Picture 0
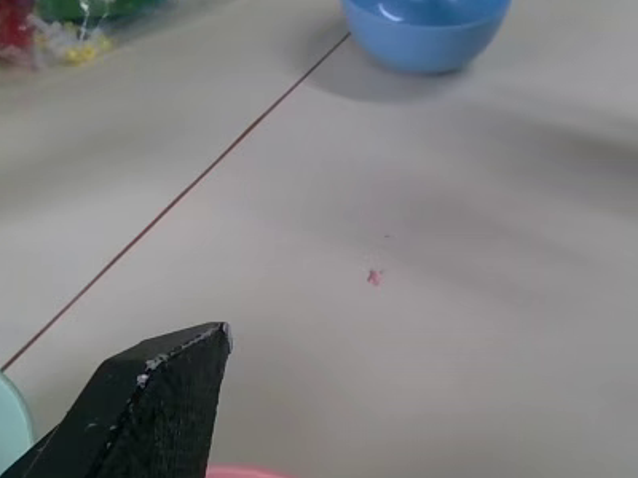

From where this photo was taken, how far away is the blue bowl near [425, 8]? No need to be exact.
493mm

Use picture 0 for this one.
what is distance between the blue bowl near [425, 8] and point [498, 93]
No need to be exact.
95mm

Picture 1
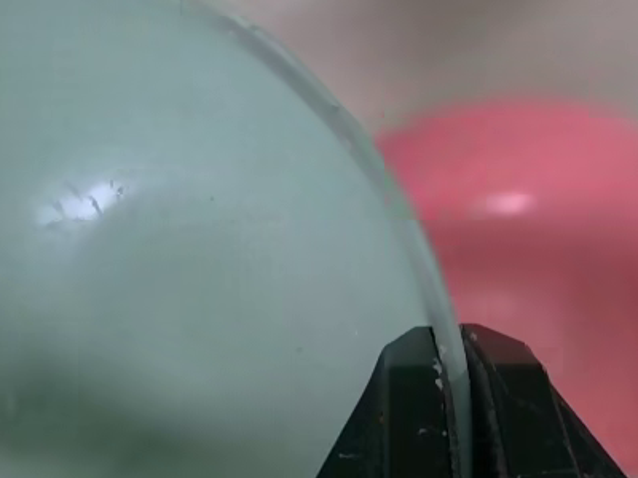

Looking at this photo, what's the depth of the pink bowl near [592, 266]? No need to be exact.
201mm

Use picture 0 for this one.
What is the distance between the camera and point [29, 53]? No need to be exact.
448mm

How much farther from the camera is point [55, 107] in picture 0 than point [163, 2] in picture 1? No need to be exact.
331mm

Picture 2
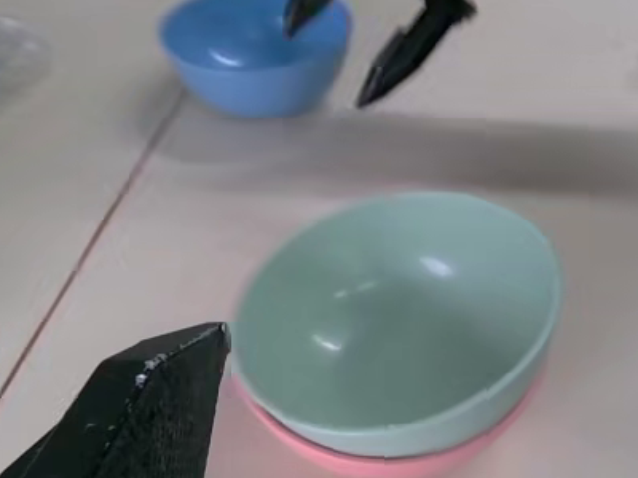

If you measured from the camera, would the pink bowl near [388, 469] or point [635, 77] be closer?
the pink bowl near [388, 469]

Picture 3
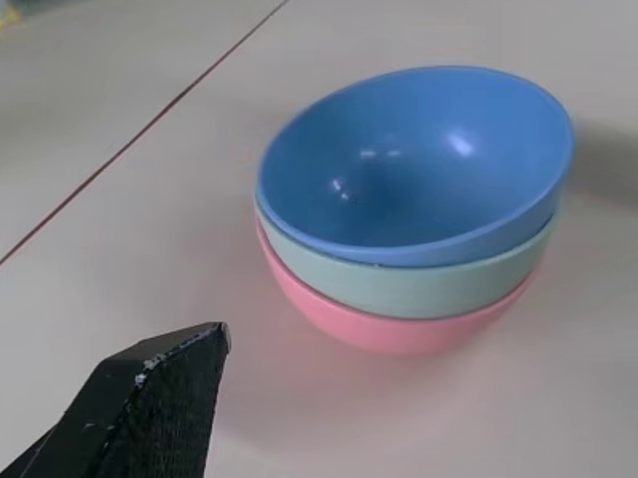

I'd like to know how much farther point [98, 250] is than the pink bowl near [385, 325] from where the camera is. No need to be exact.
83mm

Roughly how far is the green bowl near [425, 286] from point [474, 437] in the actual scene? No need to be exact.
75mm

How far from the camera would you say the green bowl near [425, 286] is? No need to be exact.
217mm

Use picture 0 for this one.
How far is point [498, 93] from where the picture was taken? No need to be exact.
451mm

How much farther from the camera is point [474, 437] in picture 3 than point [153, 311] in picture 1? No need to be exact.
118mm

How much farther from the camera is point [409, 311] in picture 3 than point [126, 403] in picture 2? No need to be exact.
157mm

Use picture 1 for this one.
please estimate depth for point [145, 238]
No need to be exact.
127mm

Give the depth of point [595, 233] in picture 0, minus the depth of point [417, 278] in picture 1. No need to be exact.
264mm

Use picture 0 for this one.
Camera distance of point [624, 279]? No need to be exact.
325mm

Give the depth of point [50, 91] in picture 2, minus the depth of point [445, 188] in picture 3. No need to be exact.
160mm

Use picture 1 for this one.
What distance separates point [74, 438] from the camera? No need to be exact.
140mm

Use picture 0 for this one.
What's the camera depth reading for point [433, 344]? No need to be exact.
296mm

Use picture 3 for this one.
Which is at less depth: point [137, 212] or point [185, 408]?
point [185, 408]

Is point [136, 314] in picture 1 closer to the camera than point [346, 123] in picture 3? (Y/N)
Y

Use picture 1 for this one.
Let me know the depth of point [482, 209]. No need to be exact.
222mm

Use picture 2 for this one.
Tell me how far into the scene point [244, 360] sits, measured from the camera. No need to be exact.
244mm

